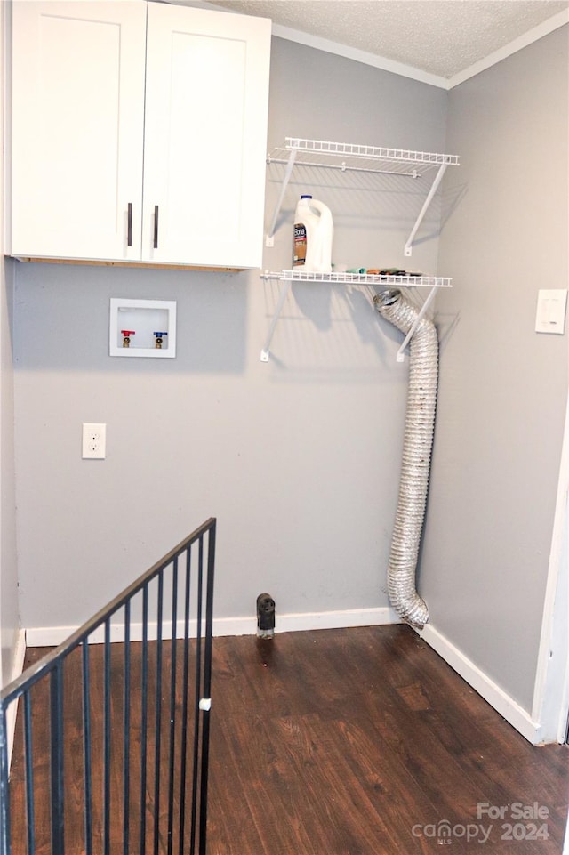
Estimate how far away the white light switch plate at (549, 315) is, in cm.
227.3
